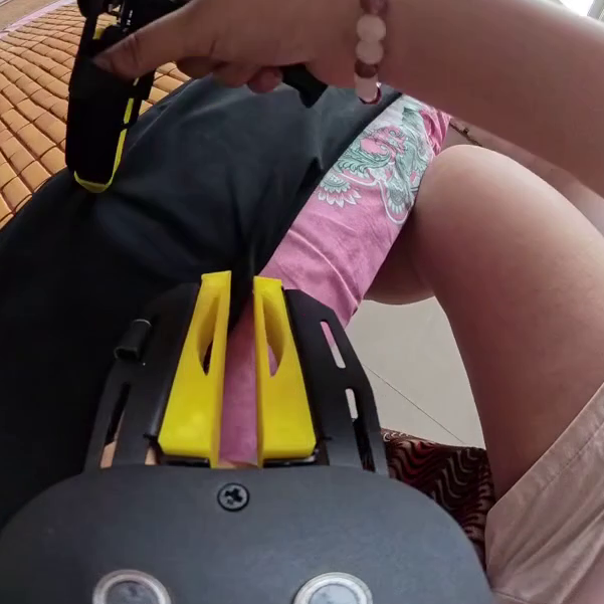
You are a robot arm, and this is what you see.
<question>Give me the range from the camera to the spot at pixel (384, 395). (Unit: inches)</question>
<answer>Approximately 33.2 in.</answer>
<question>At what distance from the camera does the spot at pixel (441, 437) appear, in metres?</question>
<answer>Approximately 0.856 m.</answer>
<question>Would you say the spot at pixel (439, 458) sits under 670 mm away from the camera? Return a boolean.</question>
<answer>True</answer>
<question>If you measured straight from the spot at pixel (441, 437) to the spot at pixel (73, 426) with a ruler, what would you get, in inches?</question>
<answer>Approximately 40.4 in.</answer>
